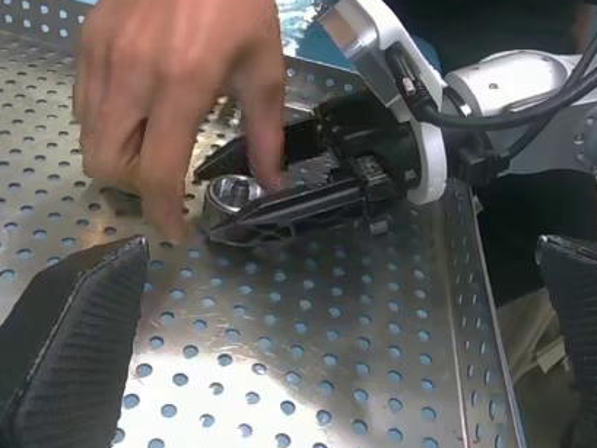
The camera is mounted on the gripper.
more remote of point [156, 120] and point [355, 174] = Point [355, 174].
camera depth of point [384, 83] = 27.1 centimetres.
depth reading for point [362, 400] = 24.3 centimetres.
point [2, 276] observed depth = 24.9 centimetres.
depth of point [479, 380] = 24.8 centimetres.
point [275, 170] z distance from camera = 28.3 centimetres.
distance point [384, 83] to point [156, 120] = 11.0 centimetres.
